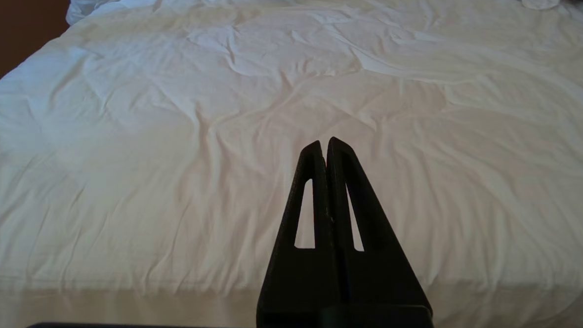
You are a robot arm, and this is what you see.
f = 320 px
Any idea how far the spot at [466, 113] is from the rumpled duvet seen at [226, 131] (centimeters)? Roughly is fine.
43
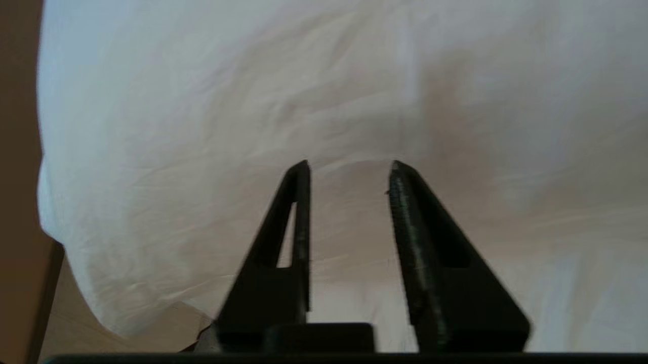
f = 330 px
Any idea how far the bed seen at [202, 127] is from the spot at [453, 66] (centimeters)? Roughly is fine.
13
